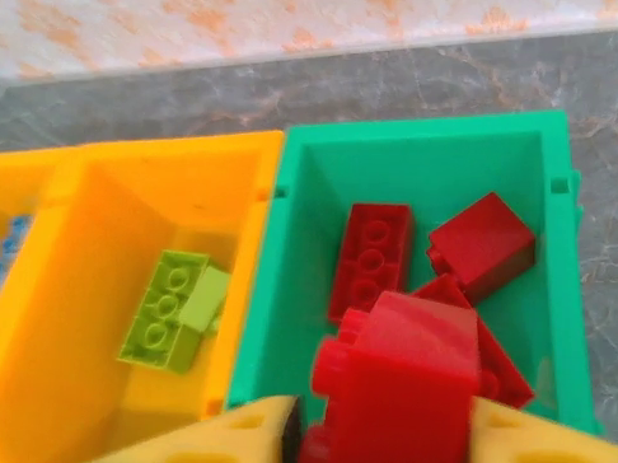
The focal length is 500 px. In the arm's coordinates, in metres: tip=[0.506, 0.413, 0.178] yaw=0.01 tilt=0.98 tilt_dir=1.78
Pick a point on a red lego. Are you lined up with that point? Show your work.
Red lego: at (401, 429)
Going straight down, the gripper lands at: (375, 419)
Gap right in the image ~ 0.009 m
Gap up in the image ~ -0.005 m
Image right, in the arm's axes = (cos(yaw), sin(yaw)) = (cos(0.01), sin(0.01)) = (1.000, 0.010)
Image up, in the arm's axes = (-sin(yaw), cos(yaw)) = (-0.010, 1.000)
Move = gap right * image right + gap up * image up = 0.009 * (1.000, 0.010) + (-0.005) * (-0.010, 1.000) = (0.009, -0.005) m
Target = tip + move = (0.506, 0.413) + (0.009, -0.005) = (0.515, 0.408) m
Length of the move = sqrt(0.009**2 + (-0.005)**2) = 0.010 m
Lined up (within 0.02 m)? 0.010 < 0.02, so yes
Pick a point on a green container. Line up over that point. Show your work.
Green container: at (407, 148)
Going straight down, the gripper lands at: (375, 419)
Gap right in the image ~ -0.008 m (as if seen from straight overhead; perspective puts the point's pixel right of the landing spot)
Gap up in the image ~ 0.120 m
Image right, in the arm's axes = (cos(yaw), sin(yaw)) = (cos(0.01), sin(0.01)) = (1.000, 0.010)
Image up, in the arm's axes = (-sin(yaw), cos(yaw)) = (-0.010, 1.000)
Move = gap right * image right + gap up * image up = -0.008 * (1.000, 0.010) + 0.120 * (-0.010, 1.000) = (-0.009, 0.120) m
Target = tip + move = (0.506, 0.413) + (-0.009, 0.120) = (0.497, 0.533) m
Length of the move = sqrt((-0.009)**2 + 0.120**2) = 0.120 m
Lined up already (within 0.02 m)? 0.120 >= 0.02, so no
